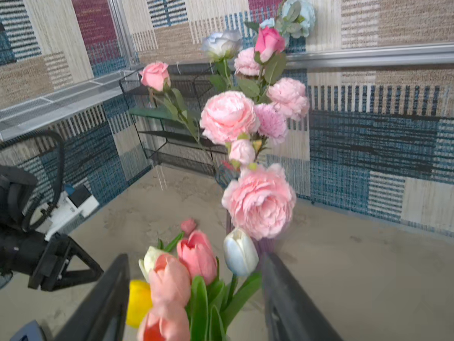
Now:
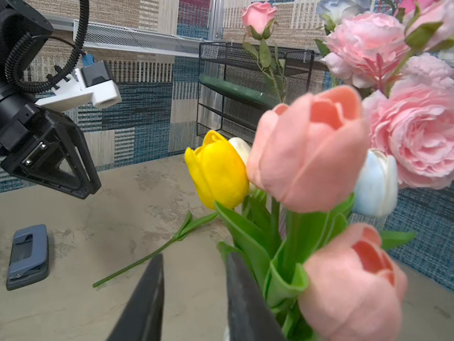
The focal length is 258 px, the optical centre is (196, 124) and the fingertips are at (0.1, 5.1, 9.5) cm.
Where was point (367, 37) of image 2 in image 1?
[223, 122]
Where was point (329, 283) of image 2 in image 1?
out of view
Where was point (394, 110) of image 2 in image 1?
[241, 198]
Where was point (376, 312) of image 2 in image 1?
out of view
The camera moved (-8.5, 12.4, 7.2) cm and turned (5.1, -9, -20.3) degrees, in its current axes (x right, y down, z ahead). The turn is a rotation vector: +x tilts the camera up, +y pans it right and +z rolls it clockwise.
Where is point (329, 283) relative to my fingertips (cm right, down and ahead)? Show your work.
Same point in image 1: out of view, so can't triangulate
Depth by eye ≈ 9.4 cm
Right of the camera ≈ 4.9 cm
Down from the camera ≈ 5.4 cm
Offset = (right, down, depth) - fingertips = (4.9, 5.4, 9.4) - (0.1, 5.1, 9.5) = (4.8, 0.3, -0.1) cm
If I closed now, would that point be between the fingertips? maybe
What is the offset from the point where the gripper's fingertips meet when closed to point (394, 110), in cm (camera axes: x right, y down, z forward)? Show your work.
Same point in image 1: (241, 198)
Lens distortion: small
With the camera's turn undone = (241, 198) rotated by (-5.1, 9, 20.3) degrees = (250, 245)
Shift in x = 250 - 394 = -144 px
Pixels from centre = 250 - 196 = 54 px
Depth = (focal length · move right - pixels from centre · move ahead) / shift = (258 · (-8.5) - 54 · 7.2) / (-144) = (-2193 - 388.8) / (-144) = -2581.8 / (-144) = 17.9 cm
Right of the camera = (x - centre x) · depth / focal length = (394 - 196) · 17.9 / 258 = 13.7 cm
Down from the camera = (y - centre y) · depth / focal length = (110 - 124) · 17.9 / 258 = -1.0 cm
Offset = (right, down, depth) - fingertips = (13.7, -1.0, 17.9) - (0.1, 5.1, 9.5) = (13.6, -6.1, 8.4) cm
If I closed now, would that point be between the fingertips? no
